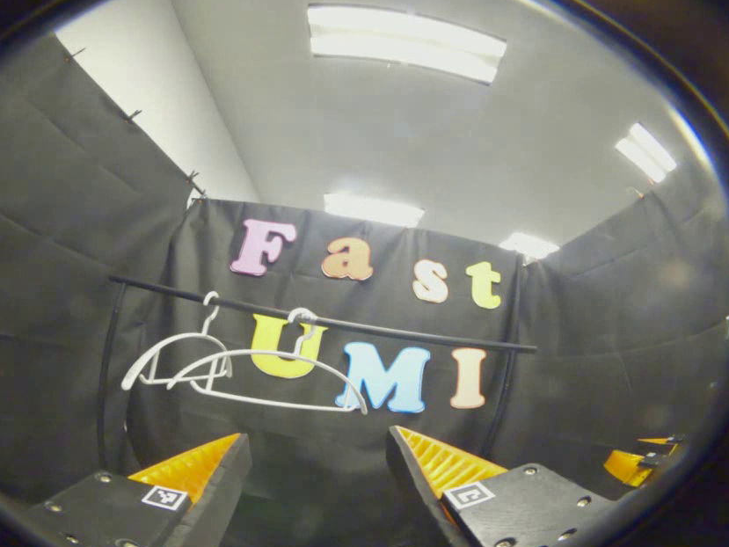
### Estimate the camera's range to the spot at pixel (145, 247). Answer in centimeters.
103.9 centimeters

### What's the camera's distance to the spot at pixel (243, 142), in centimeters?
237.2 centimeters

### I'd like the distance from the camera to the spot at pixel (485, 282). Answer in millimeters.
1197 millimeters

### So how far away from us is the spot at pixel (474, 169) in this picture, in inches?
94.4 inches

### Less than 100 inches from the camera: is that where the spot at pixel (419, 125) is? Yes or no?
Yes

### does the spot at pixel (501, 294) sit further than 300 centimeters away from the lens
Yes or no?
No

